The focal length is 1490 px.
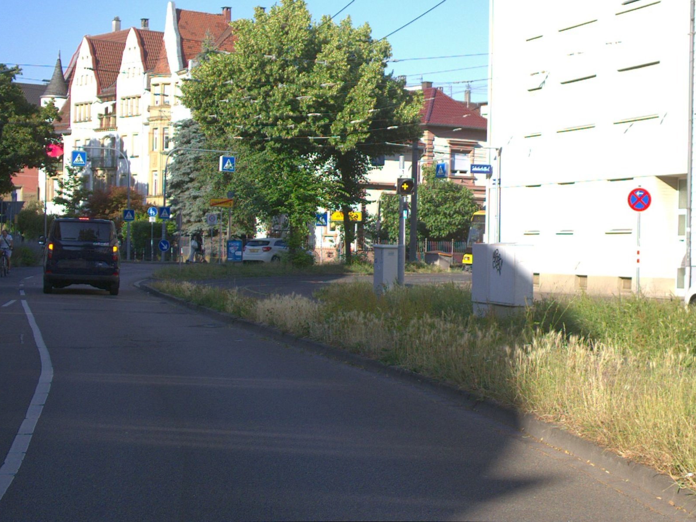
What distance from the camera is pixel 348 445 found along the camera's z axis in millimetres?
10952

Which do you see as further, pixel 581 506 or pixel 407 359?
pixel 407 359

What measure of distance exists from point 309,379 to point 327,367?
5.67ft

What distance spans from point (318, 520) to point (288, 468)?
1772 millimetres

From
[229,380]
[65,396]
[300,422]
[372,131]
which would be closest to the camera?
[300,422]

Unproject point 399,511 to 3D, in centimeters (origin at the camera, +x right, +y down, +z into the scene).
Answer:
(29, 140, 838)

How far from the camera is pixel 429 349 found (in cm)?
1577

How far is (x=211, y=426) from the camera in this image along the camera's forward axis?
39.6 ft

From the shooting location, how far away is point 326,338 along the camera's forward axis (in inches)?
811

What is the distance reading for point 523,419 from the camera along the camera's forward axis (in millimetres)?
11824

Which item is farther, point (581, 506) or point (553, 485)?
point (553, 485)

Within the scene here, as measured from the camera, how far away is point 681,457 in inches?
340

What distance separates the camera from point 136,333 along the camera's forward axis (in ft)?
78.6

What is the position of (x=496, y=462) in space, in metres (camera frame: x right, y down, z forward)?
(1.00, 1.34, 10.01)

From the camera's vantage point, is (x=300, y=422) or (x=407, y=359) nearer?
(x=300, y=422)

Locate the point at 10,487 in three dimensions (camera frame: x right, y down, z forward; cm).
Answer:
(-207, 138, 918)

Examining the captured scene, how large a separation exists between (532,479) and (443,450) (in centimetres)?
146

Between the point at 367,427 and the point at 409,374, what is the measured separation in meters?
3.87

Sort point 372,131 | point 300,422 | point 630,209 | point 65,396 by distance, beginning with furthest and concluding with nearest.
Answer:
point 372,131
point 630,209
point 65,396
point 300,422

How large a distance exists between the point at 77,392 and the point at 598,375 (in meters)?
5.38

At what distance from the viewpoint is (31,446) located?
10.9 meters

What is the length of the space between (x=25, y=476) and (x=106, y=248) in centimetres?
2916

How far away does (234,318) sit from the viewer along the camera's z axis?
2847 centimetres
